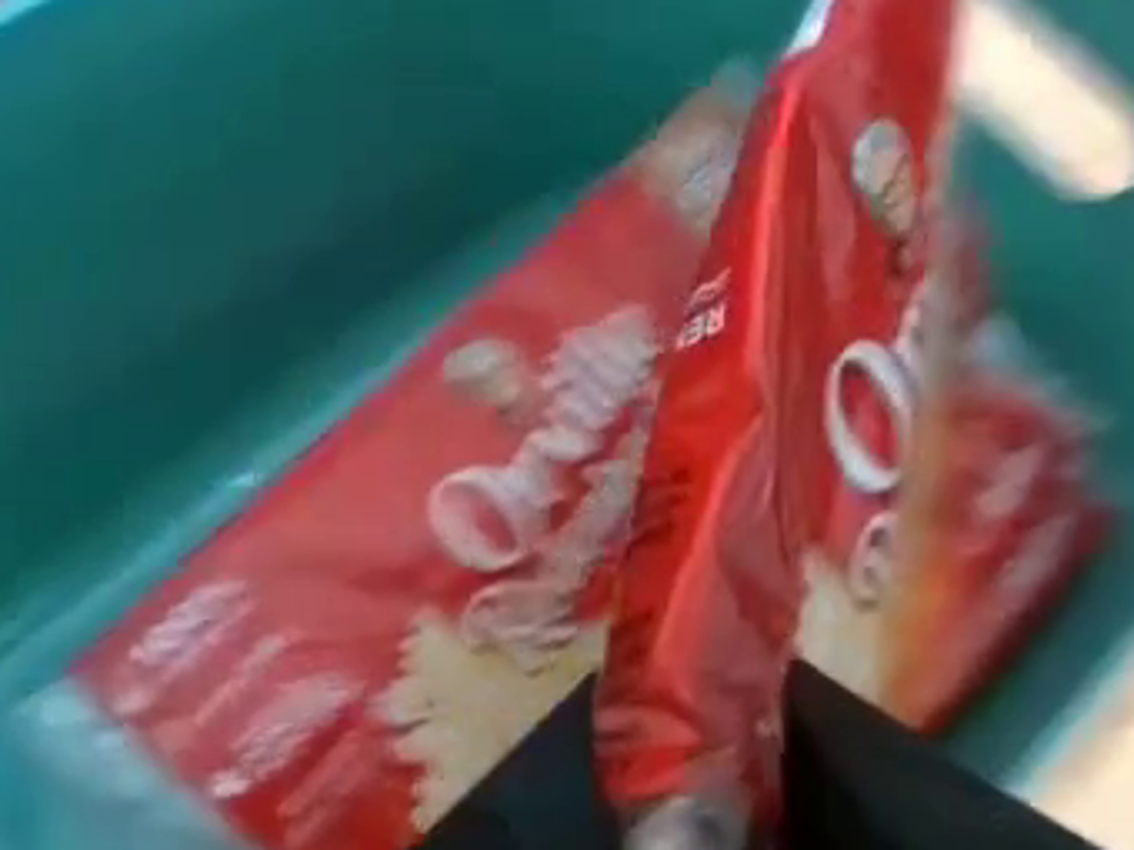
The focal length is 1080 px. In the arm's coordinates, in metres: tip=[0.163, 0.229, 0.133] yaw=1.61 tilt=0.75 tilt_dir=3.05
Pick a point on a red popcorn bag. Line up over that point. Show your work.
Red popcorn bag: pixel (802, 328)
Spot straight below the gripper: (712, 725)
Gap right in the picture ≈ 0.004 m
Gap up in the picture ≈ 0.031 m
Picture right, in the arm's axes = (cos(yaw), sin(yaw)) = (cos(1.61), sin(1.61)) = (-0.039, 0.999)
Picture up, in the arm's axes = (-sin(yaw), cos(yaw)) = (-0.999, -0.039)
Move = gap right × picture right + gap up × picture up = 0.004 × (-0.039, 0.999) + 0.031 × (-0.999, -0.039) = (-0.031, 0.003) m
Target = tip + move = (0.163, 0.229) + (-0.031, 0.003) = (0.132, 0.232) m
Length of the move = √((-0.031)² + 0.003²) = 0.031 m
Lined up before the move (within 0.02 m)? 0.031 ≥ 0.02, so no
